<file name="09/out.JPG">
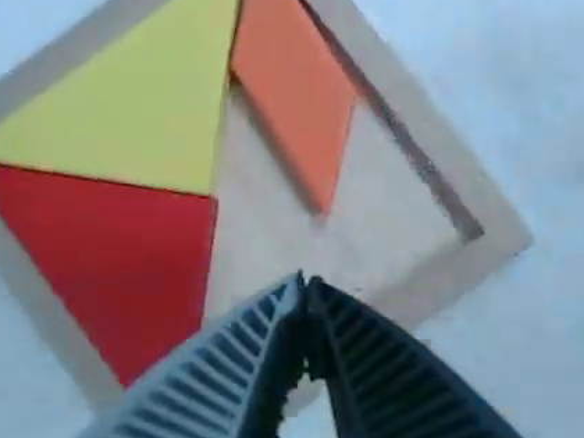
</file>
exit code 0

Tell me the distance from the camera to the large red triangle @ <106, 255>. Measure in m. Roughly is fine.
0.18m from the camera.
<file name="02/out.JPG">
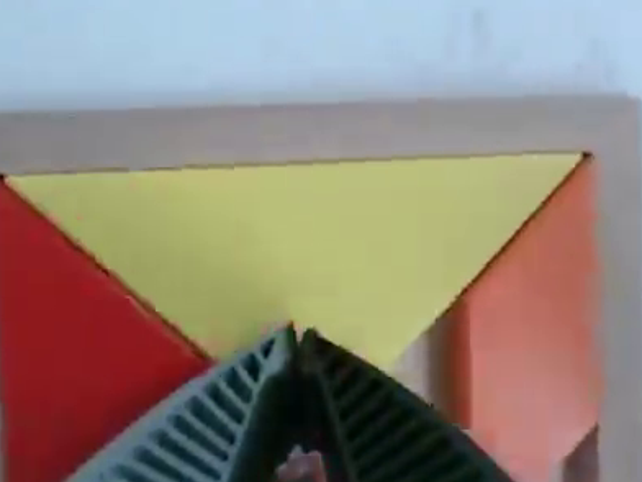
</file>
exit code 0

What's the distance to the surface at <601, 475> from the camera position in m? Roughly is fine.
About 0.14m from the camera.
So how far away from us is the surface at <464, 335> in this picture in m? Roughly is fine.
0.13m or so.
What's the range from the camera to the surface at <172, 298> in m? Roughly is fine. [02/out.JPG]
That's 0.12m.
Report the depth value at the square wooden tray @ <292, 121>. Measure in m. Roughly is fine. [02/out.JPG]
Roughly 0.12m from the viewpoint.
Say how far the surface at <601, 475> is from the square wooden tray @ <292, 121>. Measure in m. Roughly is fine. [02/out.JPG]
Somewhere around 0.09m.
